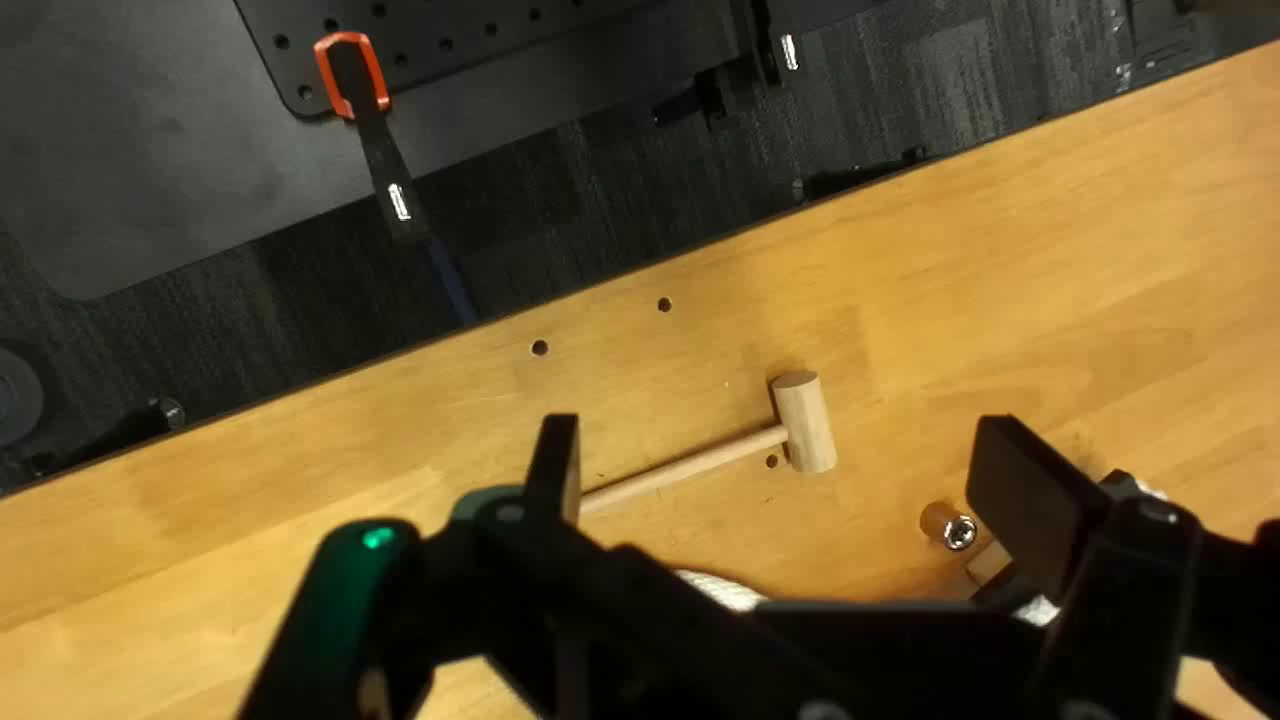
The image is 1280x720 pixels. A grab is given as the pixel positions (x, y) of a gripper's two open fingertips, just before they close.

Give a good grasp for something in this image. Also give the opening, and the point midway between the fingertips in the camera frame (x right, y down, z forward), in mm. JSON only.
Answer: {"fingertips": [[925, 551], [959, 493]], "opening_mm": 48, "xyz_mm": [212, 112, 521]}

